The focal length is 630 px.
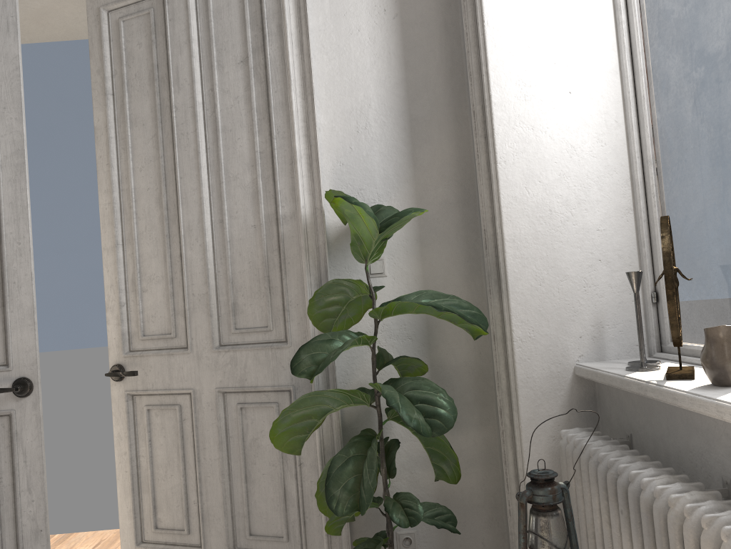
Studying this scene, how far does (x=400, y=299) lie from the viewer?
214cm

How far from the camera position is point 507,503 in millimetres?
2232

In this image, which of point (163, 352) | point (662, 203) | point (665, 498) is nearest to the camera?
point (665, 498)

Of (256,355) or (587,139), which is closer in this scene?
(587,139)

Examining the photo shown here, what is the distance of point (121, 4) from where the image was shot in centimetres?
290

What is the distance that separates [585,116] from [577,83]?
0.39 feet

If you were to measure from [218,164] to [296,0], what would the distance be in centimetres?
74

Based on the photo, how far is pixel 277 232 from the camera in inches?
102

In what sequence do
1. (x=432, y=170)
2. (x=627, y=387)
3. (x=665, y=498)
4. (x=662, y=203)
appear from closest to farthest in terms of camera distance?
(x=665, y=498), (x=627, y=387), (x=662, y=203), (x=432, y=170)

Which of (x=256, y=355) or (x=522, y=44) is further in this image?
(x=256, y=355)

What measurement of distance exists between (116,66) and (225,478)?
1.92m

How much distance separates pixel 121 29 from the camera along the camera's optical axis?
114 inches

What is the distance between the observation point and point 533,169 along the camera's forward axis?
2.18 m

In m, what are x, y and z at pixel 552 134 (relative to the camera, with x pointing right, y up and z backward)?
(0.64, 0.50, -2.18)

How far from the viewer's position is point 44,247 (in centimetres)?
4040

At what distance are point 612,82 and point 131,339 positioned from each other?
7.38 feet

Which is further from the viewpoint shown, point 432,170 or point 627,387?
point 432,170

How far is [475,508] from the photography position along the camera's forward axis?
2486 millimetres

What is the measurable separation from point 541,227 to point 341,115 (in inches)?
36.6

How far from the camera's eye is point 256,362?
8.54ft

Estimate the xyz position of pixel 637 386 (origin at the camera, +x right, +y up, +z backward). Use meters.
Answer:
(0.72, -0.28, -1.67)

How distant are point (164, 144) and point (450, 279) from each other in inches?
55.3

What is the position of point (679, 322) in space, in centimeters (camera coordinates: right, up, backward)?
(84, -11, -170)
